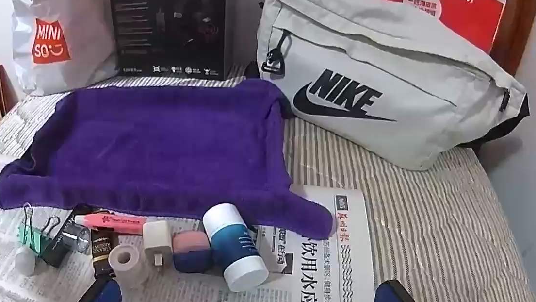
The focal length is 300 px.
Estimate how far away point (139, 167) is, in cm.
34.4
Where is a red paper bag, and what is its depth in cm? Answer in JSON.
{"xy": [464, 9], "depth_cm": 32.8}
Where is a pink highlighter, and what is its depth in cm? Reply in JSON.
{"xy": [125, 224], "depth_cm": 27.4}
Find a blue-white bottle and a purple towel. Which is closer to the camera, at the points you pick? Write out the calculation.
Blue-white bottle: at (235, 253), depth ≈ 24.2 cm
Purple towel: at (165, 150), depth ≈ 36.7 cm
Compare the depths: 24.2 < 36.7
Closer: blue-white bottle
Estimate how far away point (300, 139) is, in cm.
40.6
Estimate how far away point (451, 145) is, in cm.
33.6
